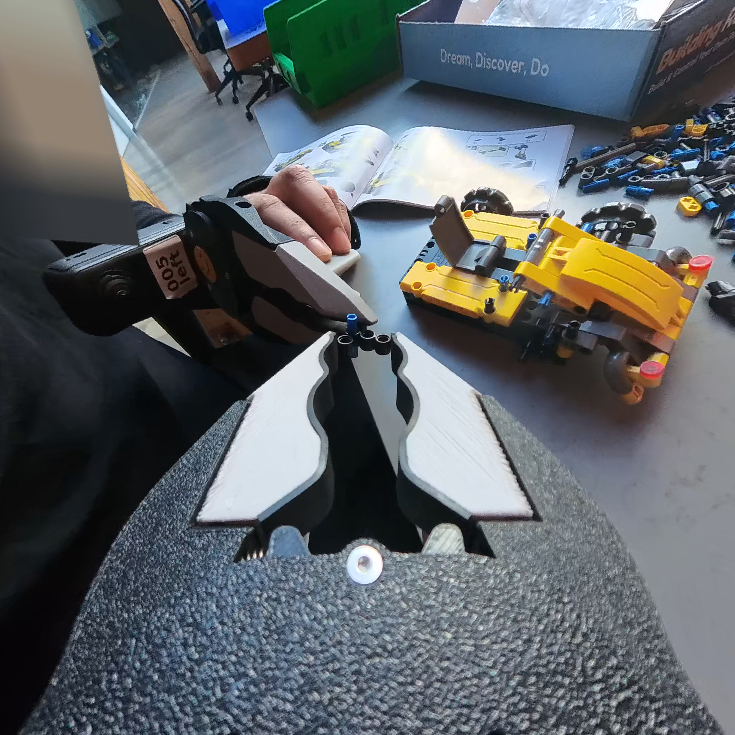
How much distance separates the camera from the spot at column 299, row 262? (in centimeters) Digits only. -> 15.5
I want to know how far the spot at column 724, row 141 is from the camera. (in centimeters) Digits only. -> 21.7
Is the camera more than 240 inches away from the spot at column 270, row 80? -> nope
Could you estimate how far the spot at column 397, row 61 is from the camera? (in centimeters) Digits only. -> 48.2
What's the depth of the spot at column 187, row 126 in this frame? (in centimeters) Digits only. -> 340.4
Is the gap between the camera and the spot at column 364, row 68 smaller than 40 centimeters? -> nope
